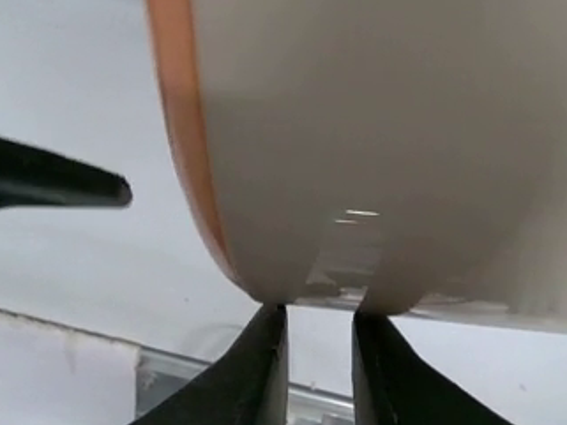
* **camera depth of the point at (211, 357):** 47cm.
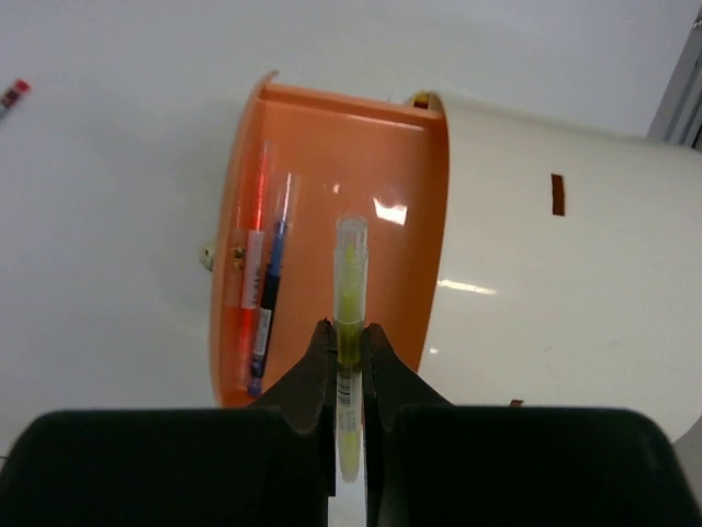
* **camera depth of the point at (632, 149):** 24cm.
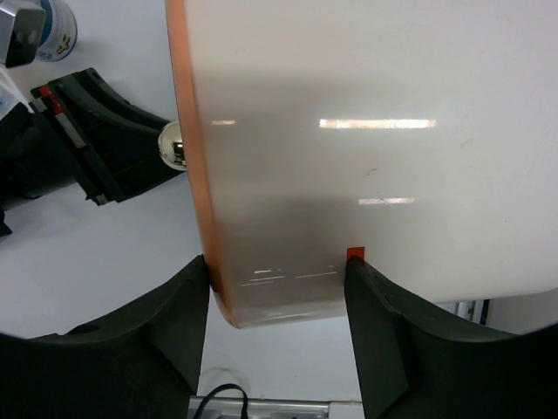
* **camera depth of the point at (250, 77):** 11cm.
